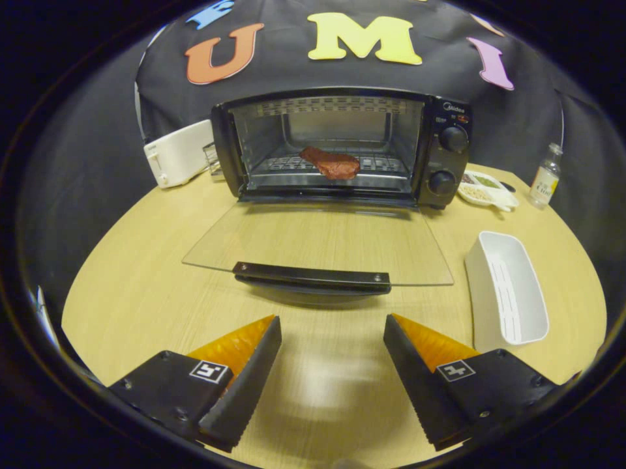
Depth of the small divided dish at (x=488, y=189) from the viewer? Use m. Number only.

0.305

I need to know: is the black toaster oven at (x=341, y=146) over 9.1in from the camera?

Yes.

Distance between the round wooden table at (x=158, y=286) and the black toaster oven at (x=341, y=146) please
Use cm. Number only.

46.5

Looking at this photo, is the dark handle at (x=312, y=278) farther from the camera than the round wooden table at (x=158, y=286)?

No.

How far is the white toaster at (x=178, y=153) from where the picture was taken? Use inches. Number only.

16.0

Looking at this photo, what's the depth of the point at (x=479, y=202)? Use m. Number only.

0.288

